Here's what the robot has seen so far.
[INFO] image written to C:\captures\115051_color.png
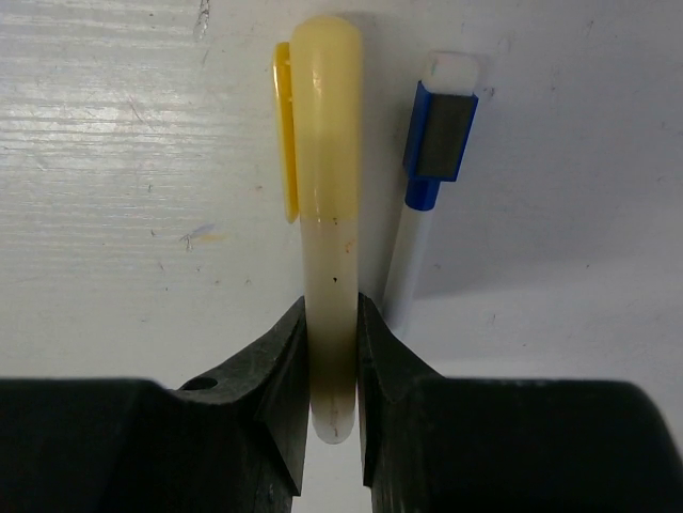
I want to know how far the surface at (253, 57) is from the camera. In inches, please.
3.9
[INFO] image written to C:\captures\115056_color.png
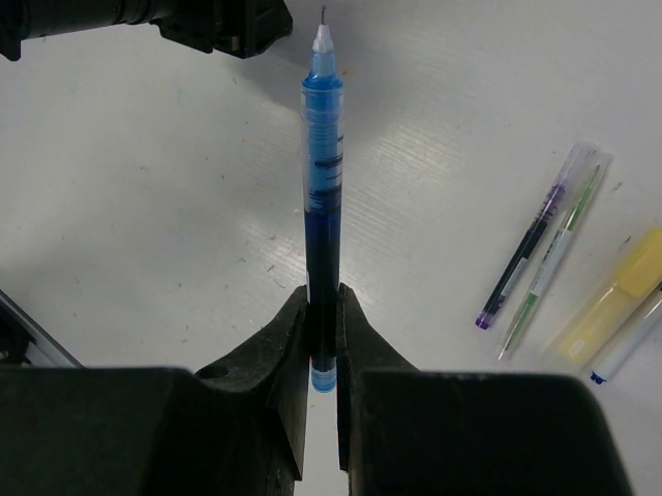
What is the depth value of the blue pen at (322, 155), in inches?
3.6
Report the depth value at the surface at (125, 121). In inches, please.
16.6
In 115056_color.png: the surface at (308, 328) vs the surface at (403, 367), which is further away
surface at (308, 328)
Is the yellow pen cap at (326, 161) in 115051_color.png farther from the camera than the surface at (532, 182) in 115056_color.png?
no
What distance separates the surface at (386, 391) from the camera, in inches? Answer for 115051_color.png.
2.8
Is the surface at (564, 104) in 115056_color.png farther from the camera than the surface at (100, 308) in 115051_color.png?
yes
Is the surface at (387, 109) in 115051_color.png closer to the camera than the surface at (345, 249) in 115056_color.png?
yes
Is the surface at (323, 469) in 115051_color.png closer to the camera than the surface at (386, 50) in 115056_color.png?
yes
